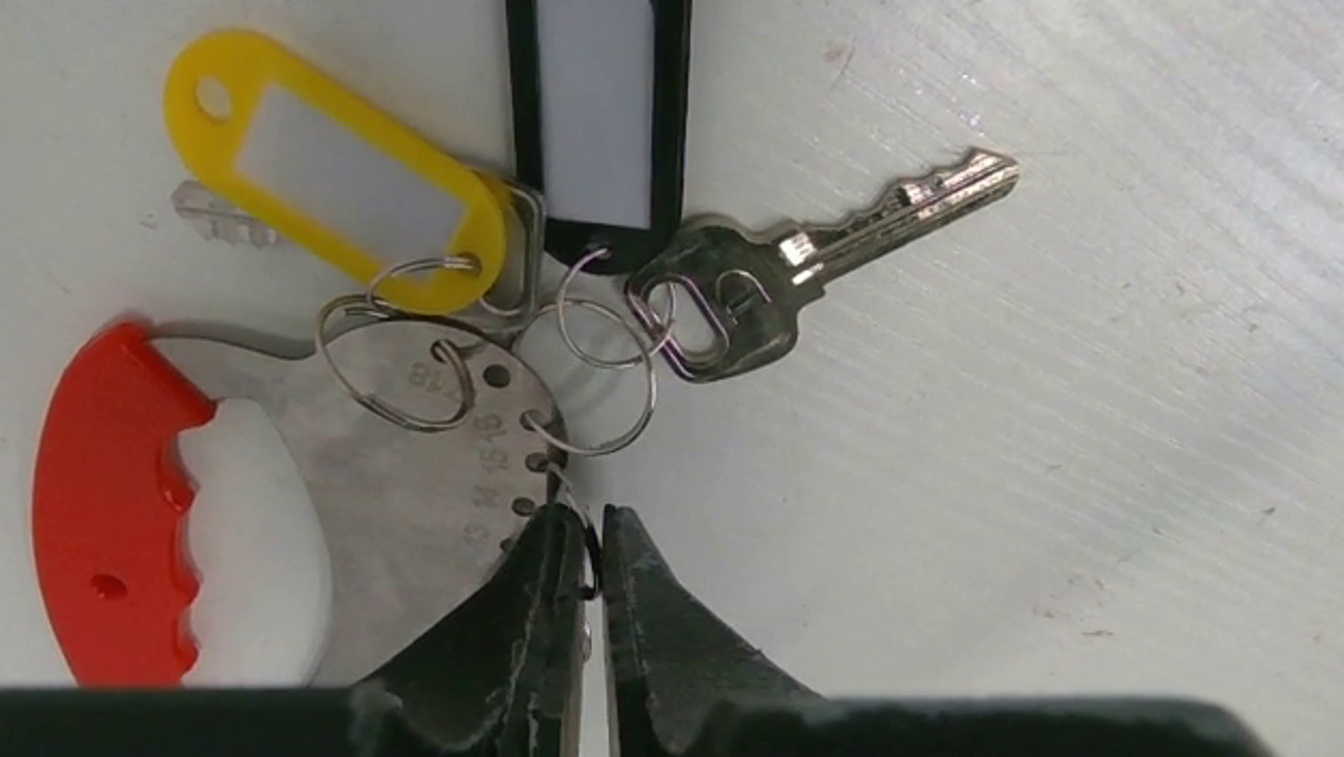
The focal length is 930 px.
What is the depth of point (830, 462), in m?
0.15
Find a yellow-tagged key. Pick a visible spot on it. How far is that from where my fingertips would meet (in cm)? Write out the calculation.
Where the fingertips would meet: at (593, 524), depth ≈ 14.9 cm
Yellow-tagged key: at (322, 166), depth ≈ 12.2 cm
Ahead = object depth − fingertip depth = 12.2 − 14.9 = -2.7 cm
Right of the fingertips ≈ -3.5 cm
Down from the fingertips ≈ -5.0 cm
Total distance = √(ahead² + right² + down²) = √((-2.7)² + (-3.5)² + (-5.0)²) = 6.7 cm
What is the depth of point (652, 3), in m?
0.11
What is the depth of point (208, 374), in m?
0.15
